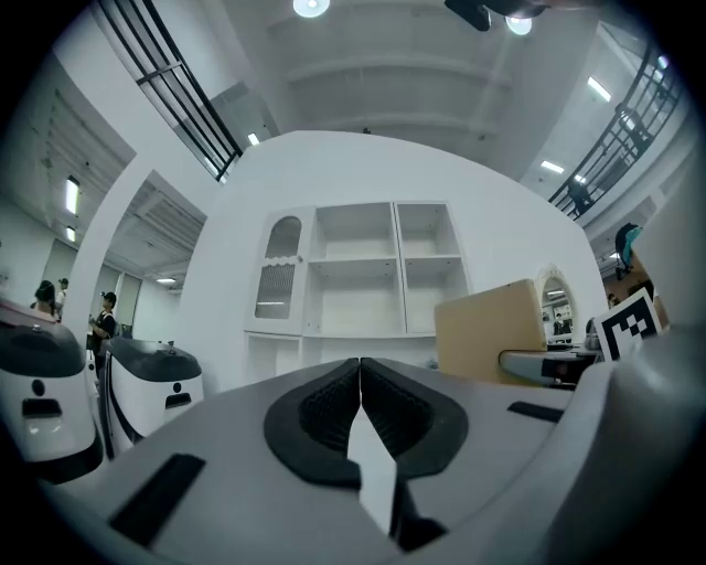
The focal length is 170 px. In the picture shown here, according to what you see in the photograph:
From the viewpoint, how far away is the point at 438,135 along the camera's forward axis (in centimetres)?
295.4

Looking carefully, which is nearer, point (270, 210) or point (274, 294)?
point (274, 294)

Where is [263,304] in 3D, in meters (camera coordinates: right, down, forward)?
(-0.406, 0.105, 0.679)

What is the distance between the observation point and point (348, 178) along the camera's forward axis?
4.123 feet

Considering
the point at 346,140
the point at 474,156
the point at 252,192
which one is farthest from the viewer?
the point at 474,156

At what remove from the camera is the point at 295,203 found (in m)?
1.218

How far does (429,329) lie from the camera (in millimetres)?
795

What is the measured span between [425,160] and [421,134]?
10.601 feet

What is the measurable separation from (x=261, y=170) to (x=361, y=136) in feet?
3.873

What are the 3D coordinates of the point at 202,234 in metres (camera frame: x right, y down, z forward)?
(-1.537, -0.465, 1.300)

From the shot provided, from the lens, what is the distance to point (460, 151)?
3.069 meters

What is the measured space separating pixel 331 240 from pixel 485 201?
1252 mm

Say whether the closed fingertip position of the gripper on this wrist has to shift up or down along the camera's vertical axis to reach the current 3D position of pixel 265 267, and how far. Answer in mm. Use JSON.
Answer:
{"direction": "up", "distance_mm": 115}

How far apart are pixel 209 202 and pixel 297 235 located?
1561 mm

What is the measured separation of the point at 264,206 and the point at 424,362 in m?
1.610

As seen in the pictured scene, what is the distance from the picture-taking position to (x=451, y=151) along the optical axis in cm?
315.0

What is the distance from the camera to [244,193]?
4.595ft

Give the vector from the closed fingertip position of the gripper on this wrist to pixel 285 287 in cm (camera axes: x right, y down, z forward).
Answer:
(-31.0, -2.3, 58.1)

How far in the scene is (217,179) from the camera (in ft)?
5.217

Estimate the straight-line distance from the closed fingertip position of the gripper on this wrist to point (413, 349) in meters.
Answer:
0.774

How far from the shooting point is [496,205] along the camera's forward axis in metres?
1.031

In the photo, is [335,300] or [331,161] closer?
[335,300]

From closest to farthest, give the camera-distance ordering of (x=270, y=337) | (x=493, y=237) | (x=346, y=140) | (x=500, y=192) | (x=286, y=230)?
(x=270, y=337)
(x=286, y=230)
(x=493, y=237)
(x=500, y=192)
(x=346, y=140)

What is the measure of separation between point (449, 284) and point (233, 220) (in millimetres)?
1760

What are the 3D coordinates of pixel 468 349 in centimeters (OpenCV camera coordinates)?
(16.9, 10.3, 20.9)

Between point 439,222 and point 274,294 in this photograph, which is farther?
point 439,222

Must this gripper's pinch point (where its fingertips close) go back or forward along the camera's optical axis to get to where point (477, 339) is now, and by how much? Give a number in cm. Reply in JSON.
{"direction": "forward", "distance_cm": 9.2}
